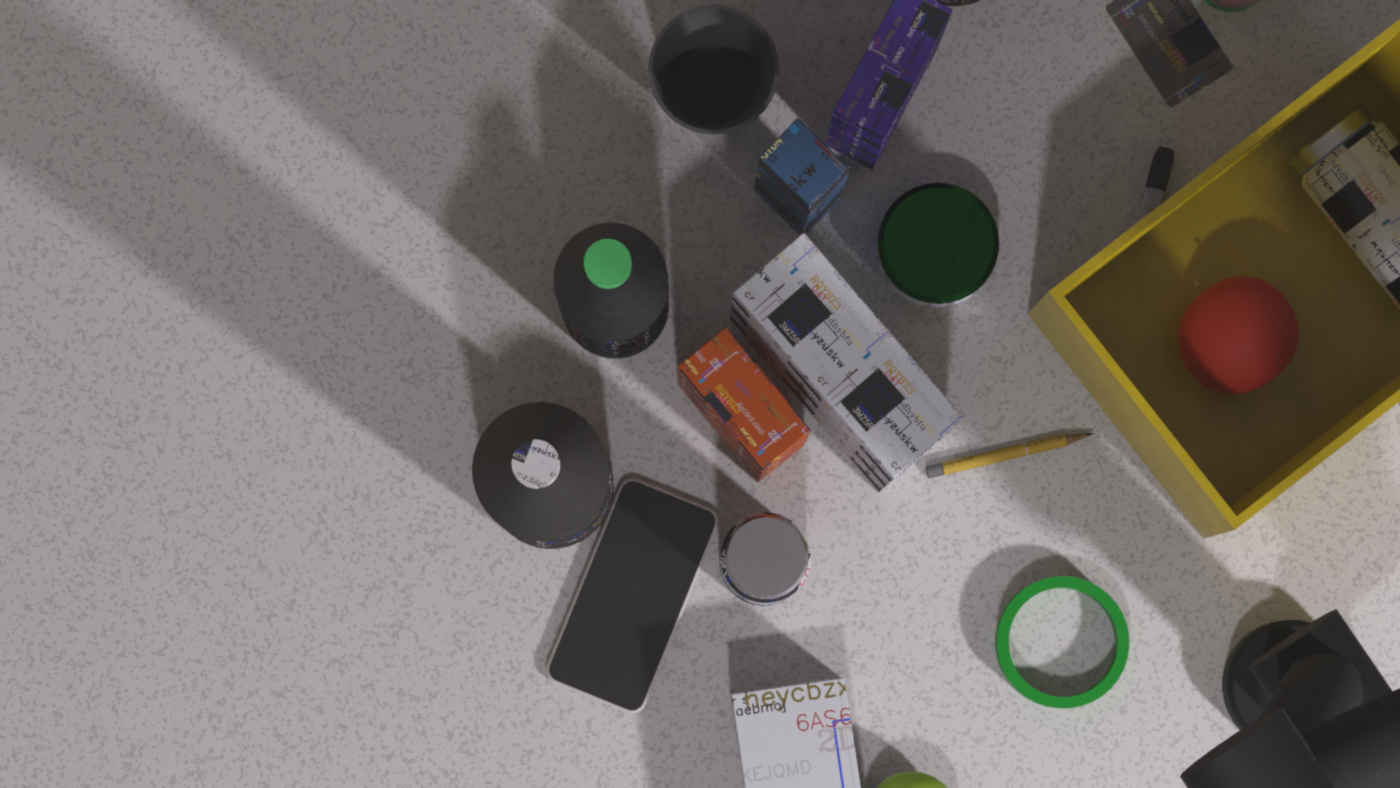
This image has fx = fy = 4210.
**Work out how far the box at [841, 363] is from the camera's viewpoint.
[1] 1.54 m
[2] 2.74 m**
2

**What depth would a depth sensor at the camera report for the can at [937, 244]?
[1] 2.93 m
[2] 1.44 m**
1

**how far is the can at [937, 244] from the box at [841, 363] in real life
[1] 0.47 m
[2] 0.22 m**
2

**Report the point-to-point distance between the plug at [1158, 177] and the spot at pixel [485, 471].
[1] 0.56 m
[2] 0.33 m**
1

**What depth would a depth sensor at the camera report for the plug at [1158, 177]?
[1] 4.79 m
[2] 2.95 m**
2

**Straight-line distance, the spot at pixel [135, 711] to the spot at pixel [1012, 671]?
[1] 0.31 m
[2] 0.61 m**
2

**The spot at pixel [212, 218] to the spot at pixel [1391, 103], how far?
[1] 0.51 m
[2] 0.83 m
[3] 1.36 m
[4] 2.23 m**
2

